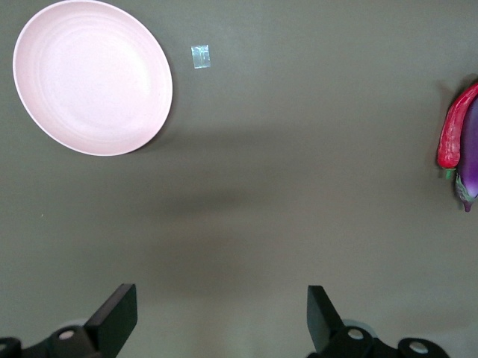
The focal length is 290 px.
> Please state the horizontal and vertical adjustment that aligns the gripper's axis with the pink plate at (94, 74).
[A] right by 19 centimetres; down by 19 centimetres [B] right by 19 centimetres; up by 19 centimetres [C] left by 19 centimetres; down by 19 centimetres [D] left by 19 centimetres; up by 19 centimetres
[D] left by 19 centimetres; up by 19 centimetres
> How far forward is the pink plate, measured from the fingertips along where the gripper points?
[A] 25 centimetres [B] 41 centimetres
[A] 25 centimetres
